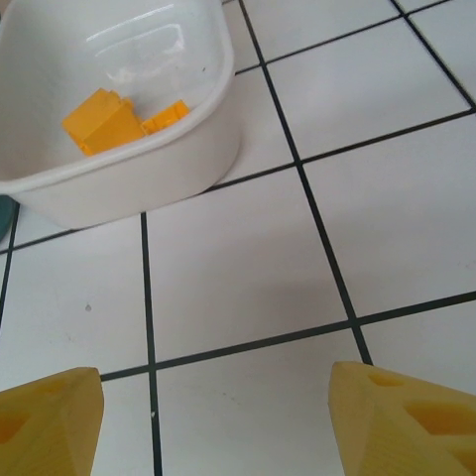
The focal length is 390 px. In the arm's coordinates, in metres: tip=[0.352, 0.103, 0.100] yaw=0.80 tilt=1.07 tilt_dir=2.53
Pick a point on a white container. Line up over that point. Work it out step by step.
White container: pixel (160, 52)
Going straight down, the gripper lands at: (276, 435)
Gap right in the picture ≈ -0.062 m
Gap up in the picture ≈ 0.291 m
Picture right, in the arm's axes = (cos(yaw), sin(yaw)) = (cos(0.80), sin(0.80)) = (0.697, 0.717)
Picture up, in the arm's axes = (-sin(yaw), cos(yaw)) = (-0.717, 0.697)
Move = gap right · picture right + gap up · picture up = -0.062 · (0.697, 0.717) + 0.291 · (-0.717, 0.697) = (-0.252, 0.158) m
New position = tip + move = (0.352, 0.103) + (-0.252, 0.158) = (0.100, 0.261) m
Distance to move = √((-0.252)² + 0.158²) = 0.297 m
Lined up to begin with (within 0.02 m)? 0.297 ≥ 0.02, so no
